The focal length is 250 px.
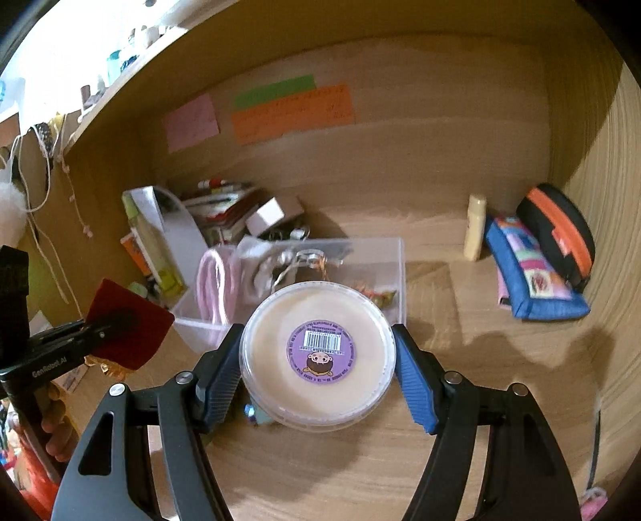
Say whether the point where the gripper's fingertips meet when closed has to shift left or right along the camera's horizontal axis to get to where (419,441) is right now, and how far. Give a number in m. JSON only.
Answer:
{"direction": "right", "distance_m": 0.088}

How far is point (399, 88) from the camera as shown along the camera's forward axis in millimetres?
262

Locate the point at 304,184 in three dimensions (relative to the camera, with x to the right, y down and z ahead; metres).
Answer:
(-0.020, -0.137, 0.397)

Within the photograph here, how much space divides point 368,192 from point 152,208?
1.078 ft

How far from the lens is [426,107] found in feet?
0.877

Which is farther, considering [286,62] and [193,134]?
[193,134]

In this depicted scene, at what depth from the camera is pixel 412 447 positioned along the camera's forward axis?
0.158 meters

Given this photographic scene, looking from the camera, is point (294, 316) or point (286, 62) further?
point (286, 62)

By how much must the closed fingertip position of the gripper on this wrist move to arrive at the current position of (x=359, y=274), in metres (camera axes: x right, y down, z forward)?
(0.058, -0.027, 0.204)

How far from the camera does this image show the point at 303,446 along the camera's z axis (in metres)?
0.180

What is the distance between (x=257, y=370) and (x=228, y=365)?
0.012 meters

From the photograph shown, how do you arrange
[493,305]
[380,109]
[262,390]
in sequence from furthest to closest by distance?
[380,109] > [493,305] > [262,390]

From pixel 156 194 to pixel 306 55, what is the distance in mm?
295

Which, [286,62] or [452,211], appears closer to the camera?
[286,62]

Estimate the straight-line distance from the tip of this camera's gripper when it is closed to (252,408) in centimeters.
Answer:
14.6

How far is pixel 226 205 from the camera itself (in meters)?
0.346

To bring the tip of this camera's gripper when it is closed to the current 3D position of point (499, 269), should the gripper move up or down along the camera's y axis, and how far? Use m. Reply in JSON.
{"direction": "up", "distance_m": 0.034}

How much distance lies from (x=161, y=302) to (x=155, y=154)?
328 millimetres

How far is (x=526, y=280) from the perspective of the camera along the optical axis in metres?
0.197

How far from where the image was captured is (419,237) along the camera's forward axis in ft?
1.275

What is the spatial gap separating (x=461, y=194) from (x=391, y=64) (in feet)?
0.724

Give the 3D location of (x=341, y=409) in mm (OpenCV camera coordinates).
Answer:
(10, 55, 84)

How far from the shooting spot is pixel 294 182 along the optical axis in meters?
0.399

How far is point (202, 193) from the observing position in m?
0.404

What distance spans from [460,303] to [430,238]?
143 mm

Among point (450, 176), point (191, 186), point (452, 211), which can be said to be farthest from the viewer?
point (191, 186)

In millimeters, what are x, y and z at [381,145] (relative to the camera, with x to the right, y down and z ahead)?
(96, -178, 323)
